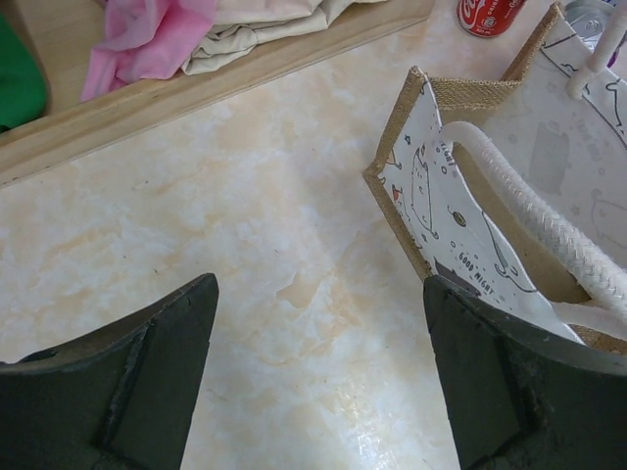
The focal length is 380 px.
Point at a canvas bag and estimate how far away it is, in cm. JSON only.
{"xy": [486, 266], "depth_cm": 23.4}
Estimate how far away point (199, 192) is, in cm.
37.6
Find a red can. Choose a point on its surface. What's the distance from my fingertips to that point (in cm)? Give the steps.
Where the fingertips would meet: pixel (320, 285), depth ≈ 14.9 cm
Red can: pixel (486, 19), depth ≈ 40.3 cm
Forward = object depth - fingertip depth = 40.3 - 14.9 = 25.4 cm
Right of the fingertips ≈ 17.8 cm
Down from the fingertips ≈ -25.0 cm
Straight-line distance = √(forward² + right² + down²) = √(25.4² + 17.8² + (-25.0)²) = 39.8 cm
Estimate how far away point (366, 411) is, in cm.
32.9
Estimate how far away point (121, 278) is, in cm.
35.3
